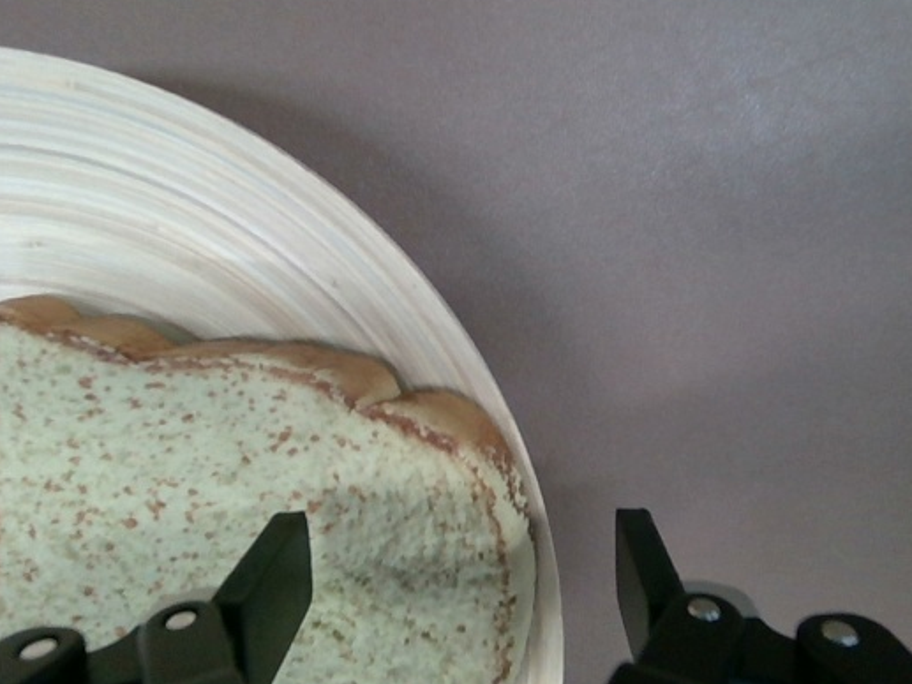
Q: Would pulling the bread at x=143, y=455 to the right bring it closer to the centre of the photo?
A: Yes
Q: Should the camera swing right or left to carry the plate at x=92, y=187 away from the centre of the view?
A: Right
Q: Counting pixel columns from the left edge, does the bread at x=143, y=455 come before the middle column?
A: Yes
